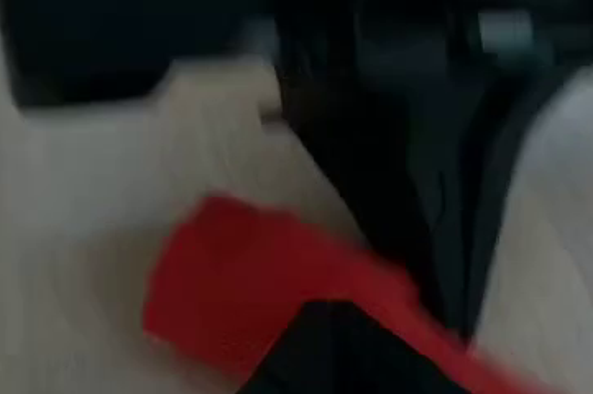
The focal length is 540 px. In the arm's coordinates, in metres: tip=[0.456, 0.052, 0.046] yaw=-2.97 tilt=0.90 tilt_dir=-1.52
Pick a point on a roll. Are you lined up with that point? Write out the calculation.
Roll: pixel (240, 289)
Where the gripper would land if lowered vertically: (293, 382)
Offset right in the picture: about -0.018 m
Offset up in the picture: about 0.009 m
Picture right, in the arm's axes = (cos(yaw), sin(yaw)) = (cos(-2.97), sin(-2.97)) = (-0.985, -0.171)
Picture up, in the arm's axes = (-sin(yaw), cos(yaw)) = (0.171, -0.985)
Move = offset right * picture right + offset up * picture up = -0.018 * (-0.985, -0.171) + 0.009 * (0.171, -0.985) = (0.019, -0.006) m
Target = tip + move = (0.456, 0.052) + (0.019, -0.006) = (0.475, 0.046) m
Distance to move = sqrt(0.019^2 + (-0.006)^2) = 0.01992 m
Lined up (within 0.02 m)? 0.01992 < 0.02, so yes
